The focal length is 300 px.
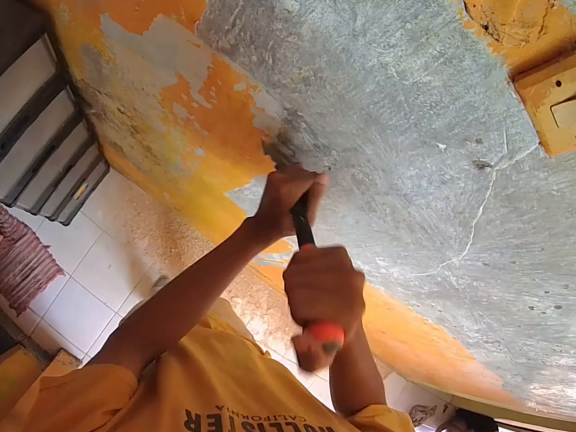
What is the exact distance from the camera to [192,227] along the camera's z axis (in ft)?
4.763

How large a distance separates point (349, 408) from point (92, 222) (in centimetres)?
141.5

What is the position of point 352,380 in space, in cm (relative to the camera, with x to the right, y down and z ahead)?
(9.3, 21.0, 34.0)

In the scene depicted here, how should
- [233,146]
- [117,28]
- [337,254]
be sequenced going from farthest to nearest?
[233,146] → [117,28] → [337,254]

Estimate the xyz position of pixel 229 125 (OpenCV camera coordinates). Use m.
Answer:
(-0.094, -0.150, 0.474)

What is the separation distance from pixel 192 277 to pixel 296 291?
204 mm

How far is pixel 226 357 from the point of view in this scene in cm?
41.2

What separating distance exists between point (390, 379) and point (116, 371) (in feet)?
7.382

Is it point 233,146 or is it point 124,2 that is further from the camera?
point 233,146

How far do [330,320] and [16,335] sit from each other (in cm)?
162.9

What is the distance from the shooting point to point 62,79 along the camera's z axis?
50.6cm

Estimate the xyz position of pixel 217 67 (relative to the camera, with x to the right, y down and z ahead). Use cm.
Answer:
(-8.7, -19.7, 35.3)

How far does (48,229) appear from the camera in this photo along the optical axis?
1.137 m

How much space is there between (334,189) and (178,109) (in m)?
0.319

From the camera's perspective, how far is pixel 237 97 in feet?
1.276

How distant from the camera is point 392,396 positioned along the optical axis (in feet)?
6.831

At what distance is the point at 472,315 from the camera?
55.6 centimetres

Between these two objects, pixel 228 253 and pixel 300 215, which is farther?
pixel 228 253

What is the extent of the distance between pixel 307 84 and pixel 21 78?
57.6cm

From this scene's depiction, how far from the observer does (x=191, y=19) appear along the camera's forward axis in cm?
28.7

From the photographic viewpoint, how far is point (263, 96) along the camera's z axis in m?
0.365

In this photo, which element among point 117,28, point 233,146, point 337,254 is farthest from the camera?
point 233,146
